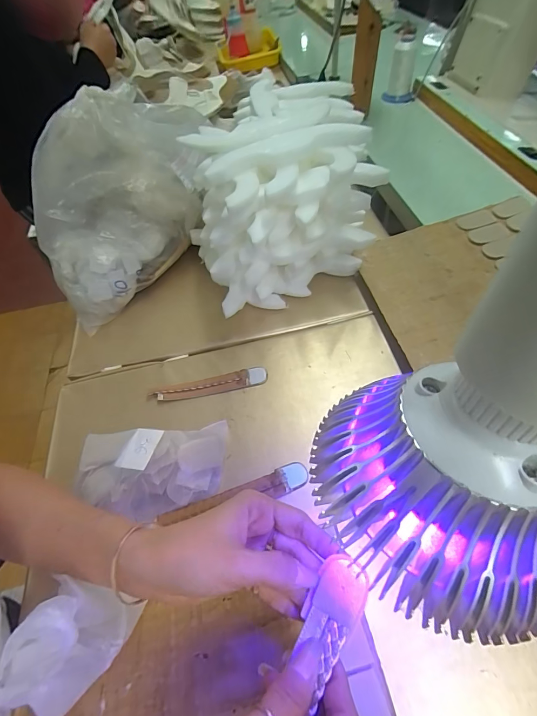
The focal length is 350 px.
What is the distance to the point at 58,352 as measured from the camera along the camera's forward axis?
133.7cm

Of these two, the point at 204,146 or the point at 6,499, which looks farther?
the point at 204,146

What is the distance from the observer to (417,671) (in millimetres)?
275

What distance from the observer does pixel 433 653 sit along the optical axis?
0.281m

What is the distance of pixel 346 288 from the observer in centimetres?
51.8

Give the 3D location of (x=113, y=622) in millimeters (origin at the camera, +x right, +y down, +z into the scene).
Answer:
(-130, 222, 291)

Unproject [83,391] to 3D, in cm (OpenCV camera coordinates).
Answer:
(-24.4, 4.4, 45.7)

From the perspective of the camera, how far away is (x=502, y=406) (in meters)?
0.077

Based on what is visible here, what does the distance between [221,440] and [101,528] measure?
15.6 centimetres

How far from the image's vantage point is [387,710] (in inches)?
9.78

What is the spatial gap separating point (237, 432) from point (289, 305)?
0.207 meters

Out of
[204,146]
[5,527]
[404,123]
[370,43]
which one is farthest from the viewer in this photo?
[404,123]

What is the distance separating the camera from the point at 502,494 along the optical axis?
0.086 metres

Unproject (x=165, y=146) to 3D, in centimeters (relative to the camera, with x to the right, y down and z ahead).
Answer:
(-13.4, -27.3, 44.9)

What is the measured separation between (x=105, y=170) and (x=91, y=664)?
0.527 meters

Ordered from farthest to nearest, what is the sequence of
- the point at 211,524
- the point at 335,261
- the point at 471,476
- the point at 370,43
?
the point at 370,43 → the point at 335,261 → the point at 211,524 → the point at 471,476

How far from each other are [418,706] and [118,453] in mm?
336

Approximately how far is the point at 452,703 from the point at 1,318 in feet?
5.625

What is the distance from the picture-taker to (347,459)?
0.408 ft

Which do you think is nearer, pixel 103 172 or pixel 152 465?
pixel 152 465

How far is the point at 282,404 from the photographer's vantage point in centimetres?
41.9

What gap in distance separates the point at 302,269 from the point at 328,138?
161 millimetres

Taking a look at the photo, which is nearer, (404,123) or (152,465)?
(152,465)
